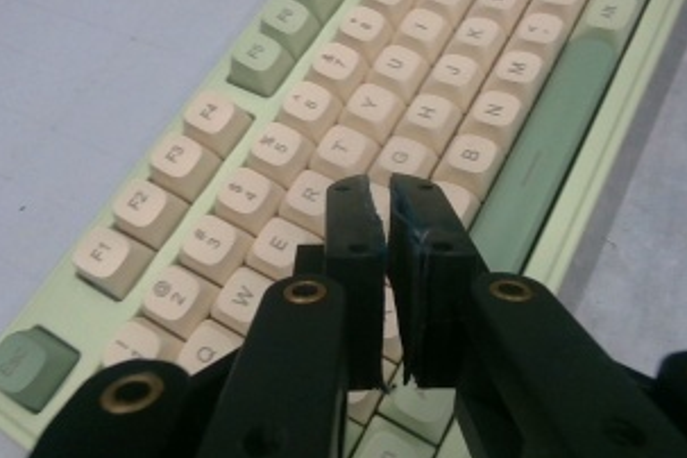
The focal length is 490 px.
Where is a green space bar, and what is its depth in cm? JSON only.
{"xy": [511, 216], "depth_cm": 14.2}
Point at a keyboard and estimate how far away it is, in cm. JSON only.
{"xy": [452, 80], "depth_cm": 16.3}
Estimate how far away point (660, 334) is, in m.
0.149
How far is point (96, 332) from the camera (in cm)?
14.7
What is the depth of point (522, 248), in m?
0.139
